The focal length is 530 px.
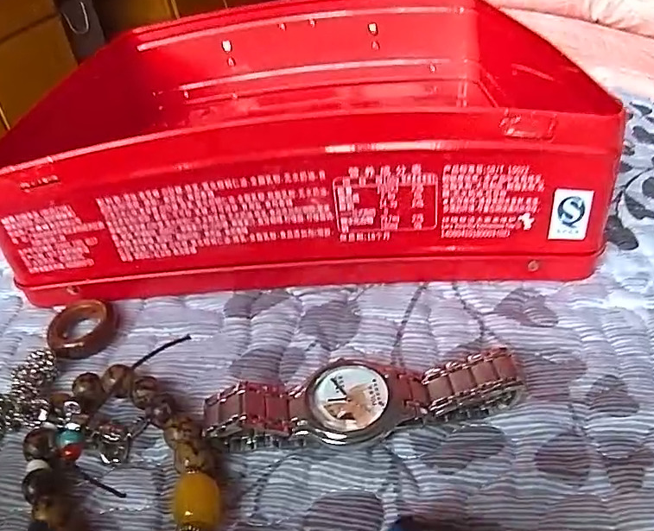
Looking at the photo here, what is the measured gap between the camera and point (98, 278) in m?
0.20

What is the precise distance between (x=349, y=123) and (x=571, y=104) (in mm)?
111

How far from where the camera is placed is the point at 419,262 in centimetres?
19.5

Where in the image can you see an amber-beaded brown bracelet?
(136, 488)

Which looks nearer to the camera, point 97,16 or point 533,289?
point 533,289

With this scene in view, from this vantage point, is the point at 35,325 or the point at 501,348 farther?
the point at 35,325

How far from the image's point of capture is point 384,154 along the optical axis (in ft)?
0.55

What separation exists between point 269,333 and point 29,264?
105 mm

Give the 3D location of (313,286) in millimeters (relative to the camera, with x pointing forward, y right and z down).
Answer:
(204, -5, 8)

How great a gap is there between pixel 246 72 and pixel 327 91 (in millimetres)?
59

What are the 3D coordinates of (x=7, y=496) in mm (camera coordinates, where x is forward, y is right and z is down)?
(135, -101, 71)

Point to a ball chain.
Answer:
[15,401]

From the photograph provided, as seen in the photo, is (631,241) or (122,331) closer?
(122,331)

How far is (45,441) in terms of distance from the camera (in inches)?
5.69

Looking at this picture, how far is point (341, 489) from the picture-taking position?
0.449ft

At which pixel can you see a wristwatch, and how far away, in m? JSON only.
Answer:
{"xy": [360, 401], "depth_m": 0.151}

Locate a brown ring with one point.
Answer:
(81, 328)

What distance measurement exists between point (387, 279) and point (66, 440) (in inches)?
5.02

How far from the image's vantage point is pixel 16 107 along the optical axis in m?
1.47

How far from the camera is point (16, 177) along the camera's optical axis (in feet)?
0.55

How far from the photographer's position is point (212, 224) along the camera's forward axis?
0.18 meters

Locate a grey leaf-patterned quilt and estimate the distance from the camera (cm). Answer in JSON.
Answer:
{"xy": [568, 488], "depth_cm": 13.0}

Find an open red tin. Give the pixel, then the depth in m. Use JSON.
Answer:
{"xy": [308, 142], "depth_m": 0.165}
